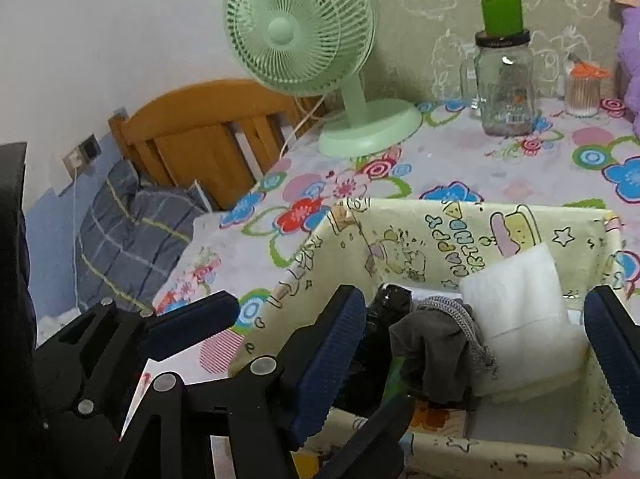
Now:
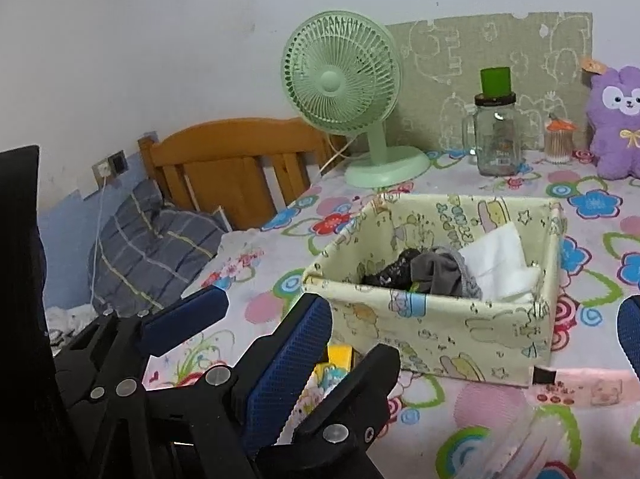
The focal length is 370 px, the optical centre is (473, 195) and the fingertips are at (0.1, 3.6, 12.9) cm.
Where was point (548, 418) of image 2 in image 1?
out of view
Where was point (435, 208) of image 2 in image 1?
[424, 222]
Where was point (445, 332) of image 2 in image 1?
[450, 465]
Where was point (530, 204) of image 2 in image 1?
[571, 219]
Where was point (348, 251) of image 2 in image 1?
[296, 303]
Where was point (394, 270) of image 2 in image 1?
[368, 323]
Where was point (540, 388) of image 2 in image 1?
out of view
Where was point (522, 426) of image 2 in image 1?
out of view
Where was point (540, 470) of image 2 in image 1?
out of view
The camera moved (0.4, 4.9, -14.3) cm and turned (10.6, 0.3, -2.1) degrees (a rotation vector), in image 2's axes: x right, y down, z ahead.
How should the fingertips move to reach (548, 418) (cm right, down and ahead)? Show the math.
Same point in image 1: out of view, so can't triangulate
Depth ~ 23.2 cm
Right of the camera ~ 5.5 cm
Down from the camera ~ 16.4 cm
From the fingertips = (right, down, depth) - fingertips = (5.5, 16.4, 23.2) - (0.1, 3.6, 12.9) = (5.4, 12.8, 10.3) cm
Between the fingers? no
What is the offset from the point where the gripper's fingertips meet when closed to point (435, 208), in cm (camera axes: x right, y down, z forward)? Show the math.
Same point in image 1: (424, 222)
Lens distortion: small
Without the rotation = (424, 222) rotated by (-10.6, -0.3, 2.1) degrees = (418, 291)
Parallax in y = 291 - 208 = 83 px
Pixels from centre = 291 - 195 = 96 px
Depth = (focal length * move down - pixels from centre * move ahead) / parallax = (370 * 4.9 - 96 * (-14.3)) / 83 = (1813 - (-1372.8)) / 83 = 3185.8 / 83 = 38.4 cm
Right of the camera = (x - centre x) * depth / focal length = (435 - 473) * 38.4 / 370 = -3.9 cm
Down from the camera = (y - centre y) * depth / focal length = (208 - 195) * 38.4 / 370 = 1.3 cm
From the fingertips = (right, down, depth) - fingertips = (-3.9, 1.3, 38.4) - (0.1, 3.6, 12.9) = (-4.0, -2.3, 25.5) cm
Between the fingers? no
